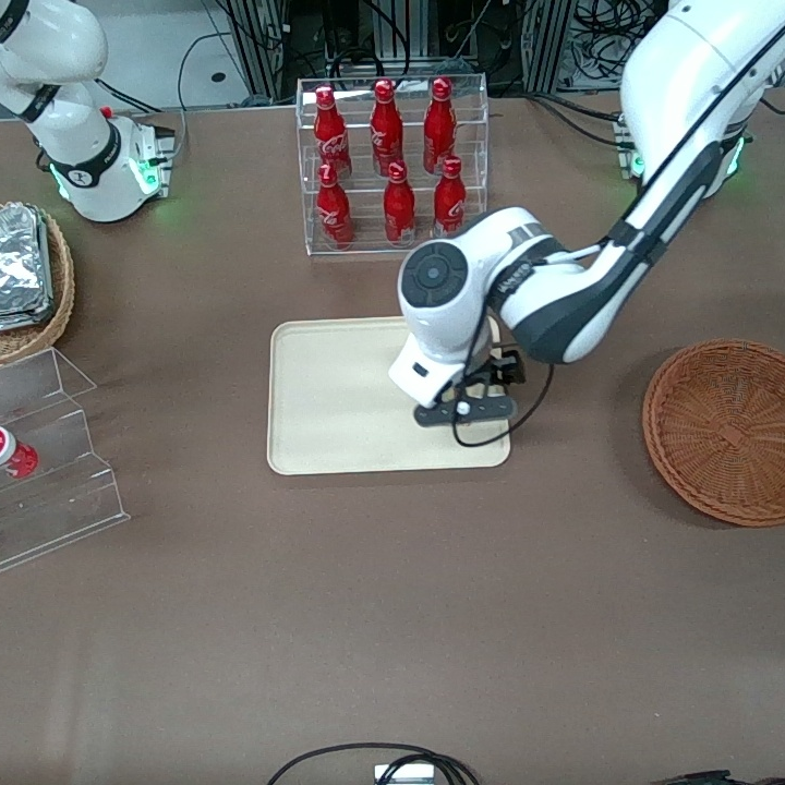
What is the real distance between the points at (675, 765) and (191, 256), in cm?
107.6
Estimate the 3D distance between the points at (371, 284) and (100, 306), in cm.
46.8
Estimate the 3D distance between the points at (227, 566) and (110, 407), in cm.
33.4
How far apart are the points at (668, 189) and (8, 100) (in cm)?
94.4
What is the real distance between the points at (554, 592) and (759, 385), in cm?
45.5
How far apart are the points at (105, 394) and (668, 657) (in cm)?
93.7
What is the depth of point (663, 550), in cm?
103.5
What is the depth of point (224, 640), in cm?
101.4
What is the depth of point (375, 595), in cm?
103.0
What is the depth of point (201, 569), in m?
1.053
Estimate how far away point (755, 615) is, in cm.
99.7
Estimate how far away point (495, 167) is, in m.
1.300
